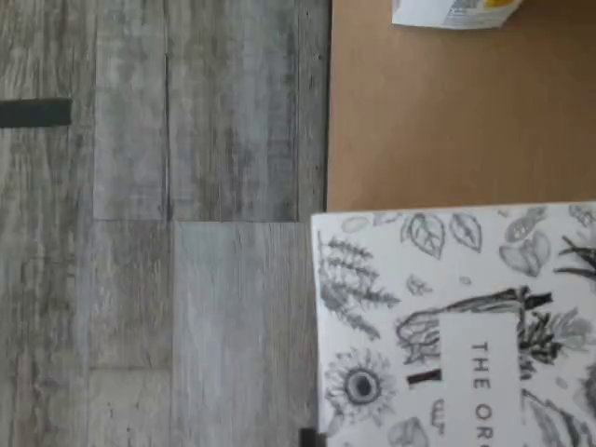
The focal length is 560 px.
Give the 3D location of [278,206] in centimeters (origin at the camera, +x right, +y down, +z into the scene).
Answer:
(-1.8, -1.8, 37.4)

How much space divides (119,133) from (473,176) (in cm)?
22.9

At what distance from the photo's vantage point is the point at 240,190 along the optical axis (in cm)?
37.5

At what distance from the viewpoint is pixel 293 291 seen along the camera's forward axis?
1.222 feet

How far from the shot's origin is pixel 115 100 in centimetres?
37.7

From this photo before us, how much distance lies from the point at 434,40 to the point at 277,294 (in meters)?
0.182

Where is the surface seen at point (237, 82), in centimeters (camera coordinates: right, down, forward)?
(-4.6, -10.1, 37.7)

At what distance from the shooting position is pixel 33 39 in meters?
0.379

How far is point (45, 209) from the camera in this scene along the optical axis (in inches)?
14.73

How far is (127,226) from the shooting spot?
1.225 ft

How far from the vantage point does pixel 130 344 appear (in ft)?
1.215

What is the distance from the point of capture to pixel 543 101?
0.982ft

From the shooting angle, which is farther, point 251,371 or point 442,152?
point 251,371

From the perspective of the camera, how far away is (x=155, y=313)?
371 millimetres

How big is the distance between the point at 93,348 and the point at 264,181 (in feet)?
0.514

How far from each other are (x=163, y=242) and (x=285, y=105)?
122mm

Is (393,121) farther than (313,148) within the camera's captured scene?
No

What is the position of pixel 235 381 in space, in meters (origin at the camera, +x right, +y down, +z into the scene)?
(-0.046, 0.097, 0.370)

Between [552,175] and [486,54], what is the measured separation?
2.87 inches

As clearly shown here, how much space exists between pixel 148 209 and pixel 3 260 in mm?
101

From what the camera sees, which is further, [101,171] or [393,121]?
[101,171]
